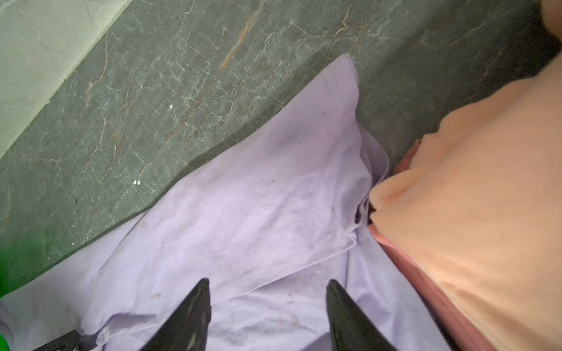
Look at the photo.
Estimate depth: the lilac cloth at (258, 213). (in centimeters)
20.7 centimeters
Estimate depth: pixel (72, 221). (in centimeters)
31.4 centimeters
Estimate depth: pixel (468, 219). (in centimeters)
9.0 centimeters
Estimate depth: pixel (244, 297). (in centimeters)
21.8 centimeters
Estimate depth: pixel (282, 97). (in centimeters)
20.6 centimeters
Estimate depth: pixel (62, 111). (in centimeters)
32.2 centimeters
